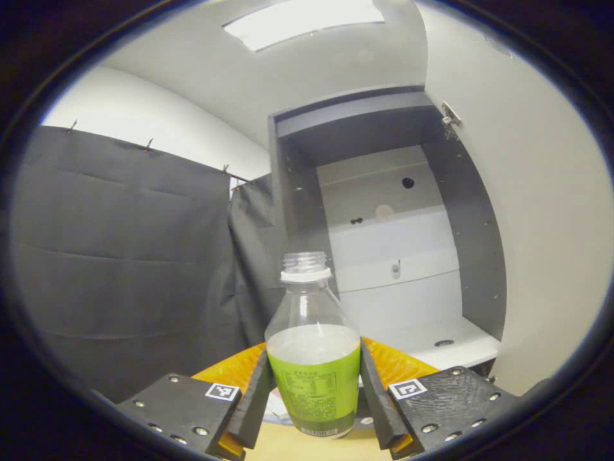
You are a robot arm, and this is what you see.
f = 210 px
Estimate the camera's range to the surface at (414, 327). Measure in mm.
456 millimetres

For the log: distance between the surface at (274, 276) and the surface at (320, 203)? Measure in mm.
569 millimetres

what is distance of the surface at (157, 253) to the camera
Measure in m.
0.755 metres

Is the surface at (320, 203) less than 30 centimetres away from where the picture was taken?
No

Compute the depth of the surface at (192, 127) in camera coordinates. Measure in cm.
151.0 centimetres

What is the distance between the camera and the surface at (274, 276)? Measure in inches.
39.2 inches

